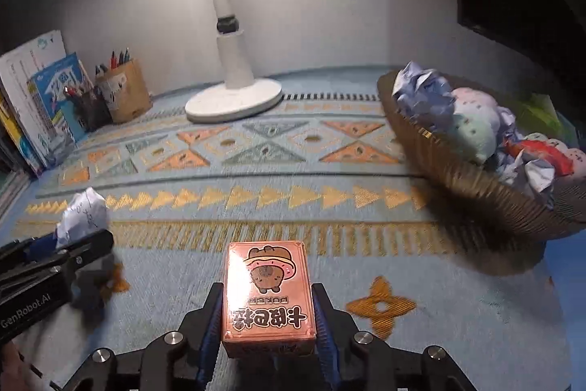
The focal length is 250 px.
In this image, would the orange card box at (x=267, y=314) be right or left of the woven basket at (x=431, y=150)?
Left.
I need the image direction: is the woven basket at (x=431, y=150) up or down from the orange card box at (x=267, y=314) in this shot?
Up.
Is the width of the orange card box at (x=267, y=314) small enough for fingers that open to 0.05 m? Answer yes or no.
Yes.
